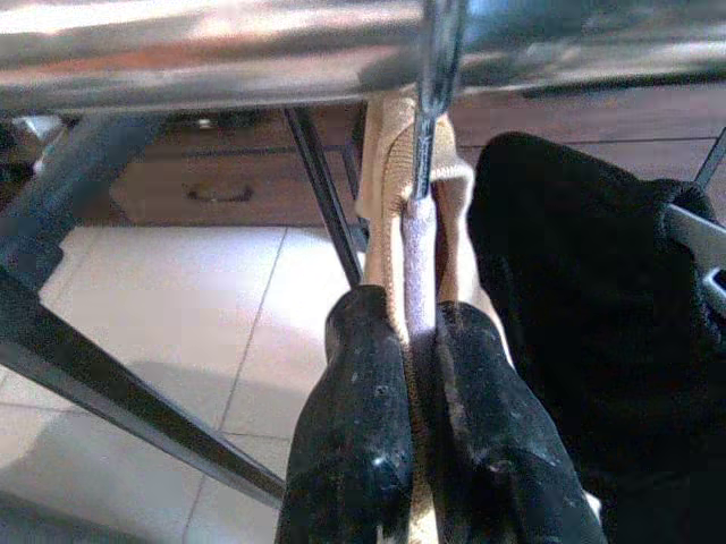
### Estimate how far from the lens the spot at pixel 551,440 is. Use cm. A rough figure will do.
around 6 centimeters

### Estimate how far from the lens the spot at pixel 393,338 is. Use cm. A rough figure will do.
around 8 centimeters

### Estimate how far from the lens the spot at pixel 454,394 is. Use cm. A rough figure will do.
around 7 centimeters

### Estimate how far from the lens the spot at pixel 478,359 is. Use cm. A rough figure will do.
around 7 centimeters

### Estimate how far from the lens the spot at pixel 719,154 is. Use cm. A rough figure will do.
around 62 centimeters

